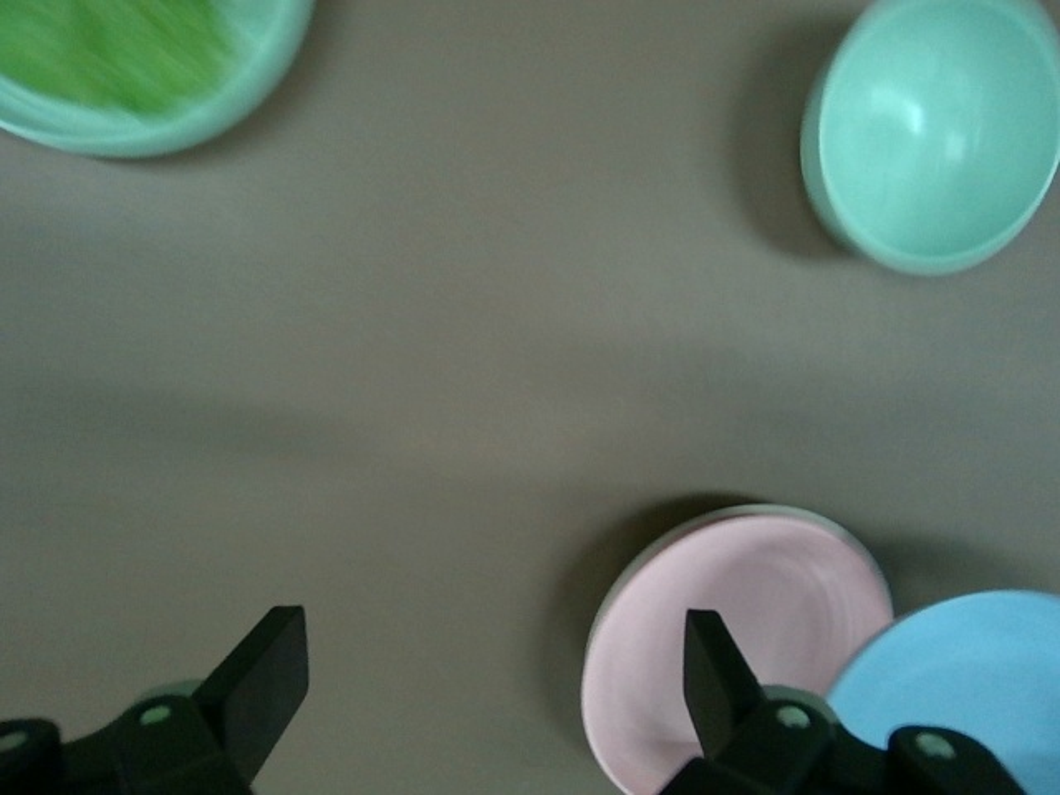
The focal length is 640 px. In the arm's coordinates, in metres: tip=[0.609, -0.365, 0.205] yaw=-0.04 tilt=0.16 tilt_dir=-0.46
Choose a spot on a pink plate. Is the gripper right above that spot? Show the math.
Pink plate: pixel (754, 638)
Where the gripper would land: (465, 461)
Error right in the picture ≈ 0.168 m
Error up in the picture ≈ -0.113 m
Picture right, in the arm's axes = (cos(yaw), sin(yaw)) = (cos(-0.04), sin(-0.04)) = (0.999, -0.040)
Picture up, in the arm's axes = (-sin(yaw), cos(yaw)) = (0.040, 0.999)
Move = error right * picture right + error up * picture up = 0.168 * (0.999, -0.040) + (-0.113) * (0.040, 0.999) = (0.163, -0.120) m
Goal = tip + move = (0.609, -0.365) + (0.163, -0.120) = (0.772, -0.485) m
Distance to move = sqrt(0.163^2 + (-0.120)^2) = 0.202 m
Lined up (within 0.02 m)? 0.202 >= 0.02, so no
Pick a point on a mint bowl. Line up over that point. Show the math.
Mint bowl: pixel (934, 133)
Where the gripper would land: (465, 461)
Error right in the picture ≈ 0.264 m
Error up in the picture ≈ 0.179 m
Picture right, in the arm's axes = (cos(yaw), sin(yaw)) = (cos(-0.04), sin(-0.04)) = (0.999, -0.040)
Picture up, in the arm's axes = (-sin(yaw), cos(yaw)) = (0.040, 0.999)
Move = error right * picture right + error up * picture up = 0.264 * (0.999, -0.040) + 0.179 * (0.040, 0.999) = (0.271, 0.168) m
Goal = tip + move = (0.609, -0.365) + (0.271, 0.168) = (0.880, -0.197) m
Distance to move = sqrt(0.271^2 + 0.168^2) = 0.319 m
Already lined up (within 0.02 m)? 0.319 >= 0.02, so no
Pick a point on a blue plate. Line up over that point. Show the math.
Blue plate: pixel (978, 679)
Where the gripper would land: (465, 461)
Error right in the picture ≈ 0.273 m
Error up in the picture ≈ -0.120 m
Picture right, in the arm's axes = (cos(yaw), sin(yaw)) = (cos(-0.04), sin(-0.04)) = (0.999, -0.040)
Picture up, in the arm's axes = (-sin(yaw), cos(yaw)) = (0.040, 0.999)
Move = error right * picture right + error up * picture up = 0.273 * (0.999, -0.040) + (-0.120) * (0.040, 0.999) = (0.268, -0.131) m
Goal = tip + move = (0.609, -0.365) + (0.268, -0.131) = (0.877, -0.496) m
Distance to move = sqrt(0.268^2 + (-0.131)^2) = 0.298 m
Already lined up (within 0.02 m)? 0.298 >= 0.02, so no
